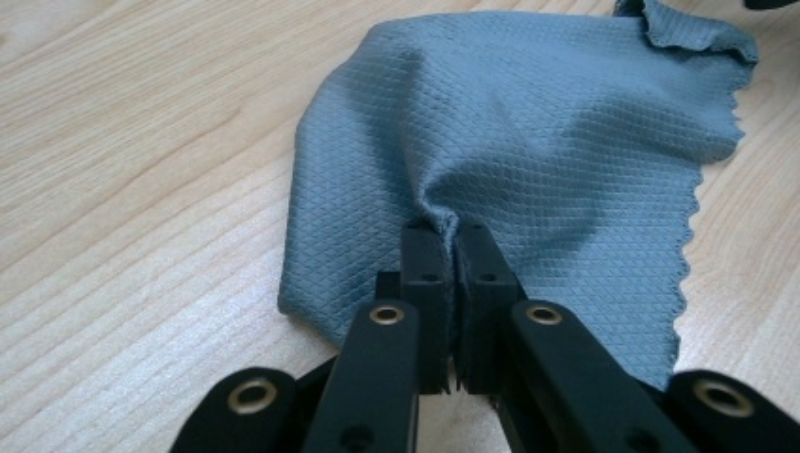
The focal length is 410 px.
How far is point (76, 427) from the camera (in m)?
0.10
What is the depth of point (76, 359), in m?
0.11
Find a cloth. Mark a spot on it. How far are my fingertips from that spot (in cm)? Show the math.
Where the fingertips would meet: pixel (435, 254), depth ≈ 11.4 cm
Cloth: pixel (534, 125), depth ≈ 11.8 cm
Ahead = object depth − fingertip depth = 11.8 − 11.4 = 0.4 cm
Right of the fingertips ≈ 2.9 cm
Down from the fingertips ≈ -3.7 cm
Total distance = √(ahead² + right² + down²) = √(0.4² + 2.9² + (-3.7)²) = 4.7 cm
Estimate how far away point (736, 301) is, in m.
0.13
